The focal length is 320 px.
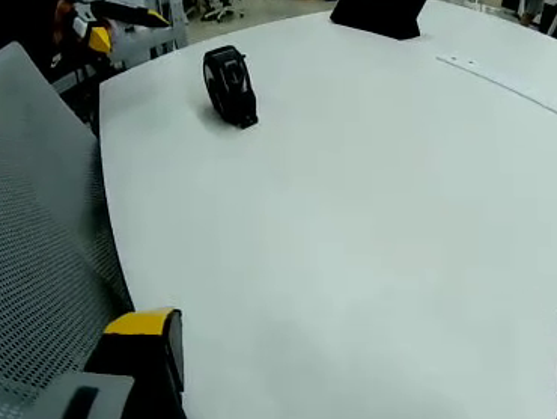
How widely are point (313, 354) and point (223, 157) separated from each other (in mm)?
232

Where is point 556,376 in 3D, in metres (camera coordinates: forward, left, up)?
(0.137, -0.178, -0.129)

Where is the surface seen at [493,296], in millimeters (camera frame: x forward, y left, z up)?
(193, -154, -71)

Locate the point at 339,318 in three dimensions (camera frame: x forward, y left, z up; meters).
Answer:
(0.210, -0.039, -0.076)

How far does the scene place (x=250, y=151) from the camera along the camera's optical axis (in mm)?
351

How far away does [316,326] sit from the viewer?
209 mm

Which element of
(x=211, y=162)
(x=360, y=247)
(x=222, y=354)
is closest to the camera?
(x=222, y=354)

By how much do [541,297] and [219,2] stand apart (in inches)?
169.76

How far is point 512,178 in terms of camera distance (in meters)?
0.268

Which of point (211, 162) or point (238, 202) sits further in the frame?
point (211, 162)

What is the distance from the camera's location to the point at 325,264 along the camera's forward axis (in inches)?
9.51

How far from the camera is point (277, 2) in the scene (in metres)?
3.947

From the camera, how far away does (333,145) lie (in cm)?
34.0

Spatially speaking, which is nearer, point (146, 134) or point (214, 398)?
point (214, 398)

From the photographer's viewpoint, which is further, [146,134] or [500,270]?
[146,134]

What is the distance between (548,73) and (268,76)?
0.572 m

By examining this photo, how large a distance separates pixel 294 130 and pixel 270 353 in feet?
0.839

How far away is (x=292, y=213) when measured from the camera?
282mm

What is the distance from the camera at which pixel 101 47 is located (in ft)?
1.109

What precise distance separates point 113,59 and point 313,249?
3.595ft

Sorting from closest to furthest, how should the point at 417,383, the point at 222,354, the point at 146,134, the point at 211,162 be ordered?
the point at 417,383
the point at 222,354
the point at 211,162
the point at 146,134

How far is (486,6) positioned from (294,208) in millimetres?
4995

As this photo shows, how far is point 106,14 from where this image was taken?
0.394m
